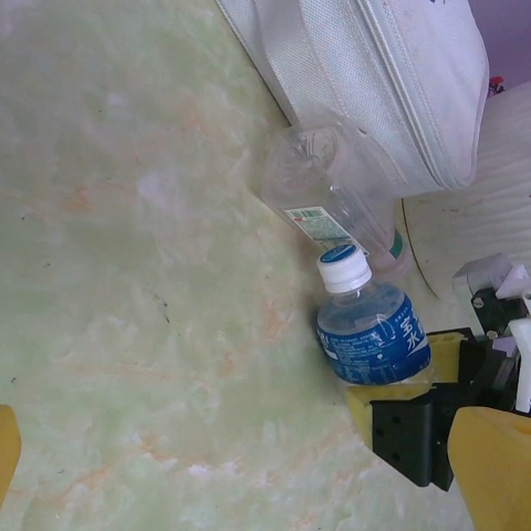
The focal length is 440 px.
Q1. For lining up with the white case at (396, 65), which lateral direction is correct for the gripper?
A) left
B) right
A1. B

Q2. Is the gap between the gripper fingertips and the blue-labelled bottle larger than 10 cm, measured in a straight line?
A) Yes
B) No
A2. A

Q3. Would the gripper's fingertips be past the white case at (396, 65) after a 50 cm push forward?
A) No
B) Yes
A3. B

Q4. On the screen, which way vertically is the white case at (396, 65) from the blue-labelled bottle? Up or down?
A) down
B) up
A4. B

